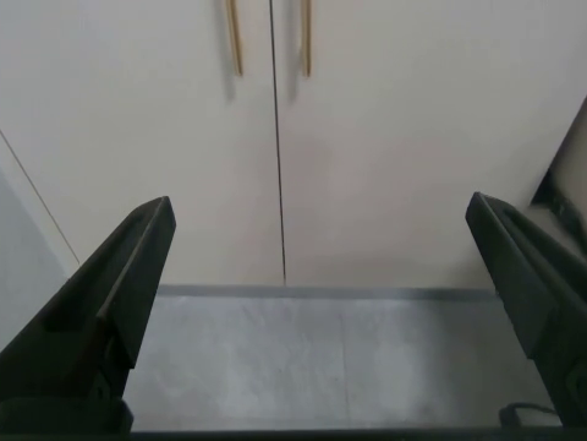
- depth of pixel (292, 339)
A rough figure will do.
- The depth is 86 cm.
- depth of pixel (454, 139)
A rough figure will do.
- The depth is 58 cm.
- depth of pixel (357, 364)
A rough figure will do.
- The depth is 82 cm.
